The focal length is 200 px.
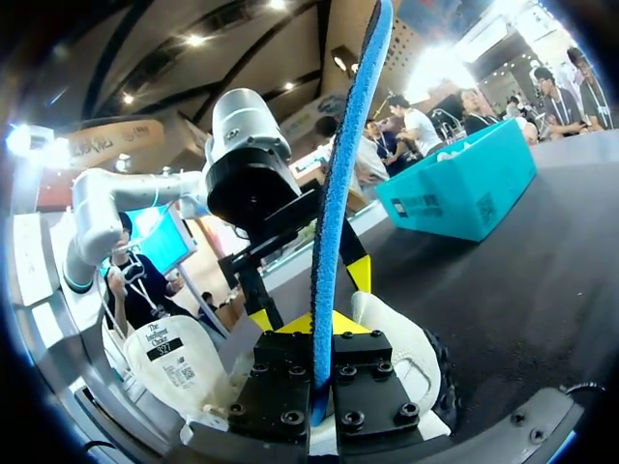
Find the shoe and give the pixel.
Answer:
(406, 349)

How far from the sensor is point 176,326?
0.408ft

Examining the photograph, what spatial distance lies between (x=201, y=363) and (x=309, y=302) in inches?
14.41

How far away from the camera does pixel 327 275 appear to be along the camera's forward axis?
0.07m

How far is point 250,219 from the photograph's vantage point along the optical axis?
0.18m

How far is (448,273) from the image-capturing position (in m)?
0.25

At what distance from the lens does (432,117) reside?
459.7cm

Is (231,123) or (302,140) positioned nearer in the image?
(231,123)

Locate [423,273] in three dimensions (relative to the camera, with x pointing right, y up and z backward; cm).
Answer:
(16.2, -5.7, -30.0)

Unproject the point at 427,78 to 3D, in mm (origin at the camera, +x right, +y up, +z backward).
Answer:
(3067, 4668, -4001)

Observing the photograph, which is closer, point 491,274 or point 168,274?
point 491,274

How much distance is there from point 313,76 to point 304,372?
7881 mm

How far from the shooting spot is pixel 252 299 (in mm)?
182

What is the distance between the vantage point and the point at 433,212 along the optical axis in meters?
0.35

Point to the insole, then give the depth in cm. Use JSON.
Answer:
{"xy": [338, 193], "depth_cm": 6.0}

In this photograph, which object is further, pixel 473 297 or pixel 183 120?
pixel 183 120

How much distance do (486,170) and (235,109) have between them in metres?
0.40

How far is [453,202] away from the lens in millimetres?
278

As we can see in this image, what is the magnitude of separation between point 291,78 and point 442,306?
24.736ft
